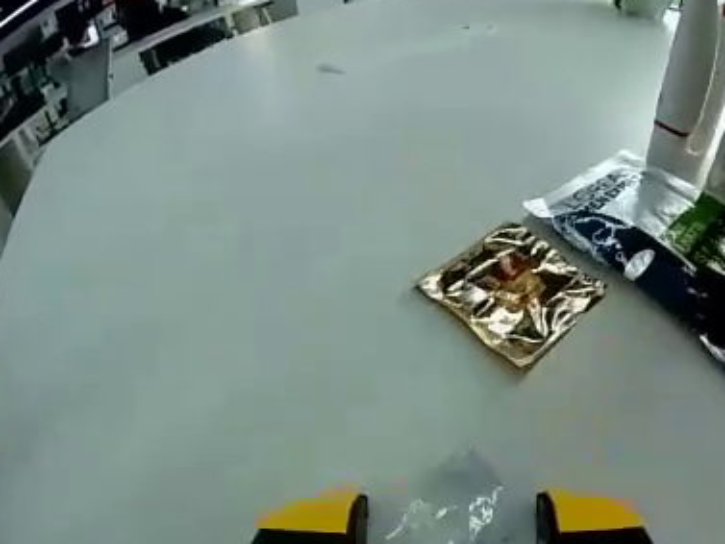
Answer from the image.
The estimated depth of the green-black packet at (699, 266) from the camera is 15 cm.
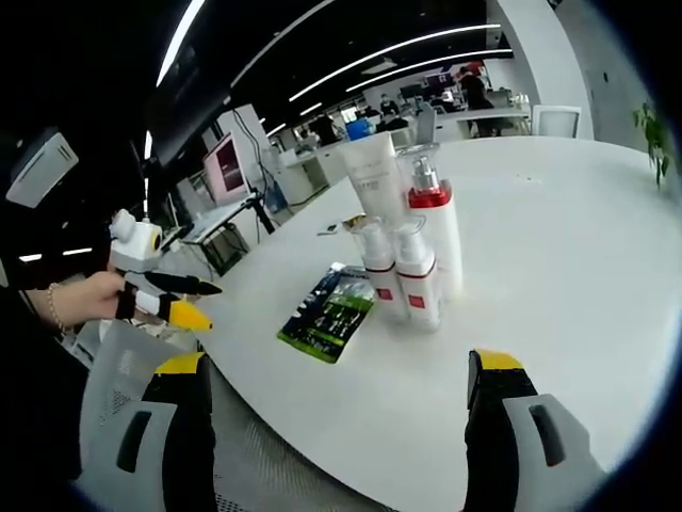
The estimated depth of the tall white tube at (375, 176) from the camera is 20 cm.
